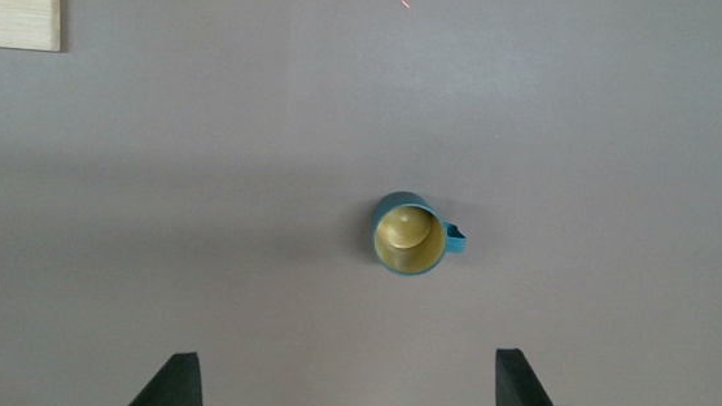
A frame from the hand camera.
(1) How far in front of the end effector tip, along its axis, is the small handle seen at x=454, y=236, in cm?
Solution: 41.6
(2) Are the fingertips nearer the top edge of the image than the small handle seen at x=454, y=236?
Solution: no
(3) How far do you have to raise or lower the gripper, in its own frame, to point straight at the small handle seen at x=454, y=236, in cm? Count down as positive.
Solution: 5.8
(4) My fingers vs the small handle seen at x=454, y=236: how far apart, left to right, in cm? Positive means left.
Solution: -9.9
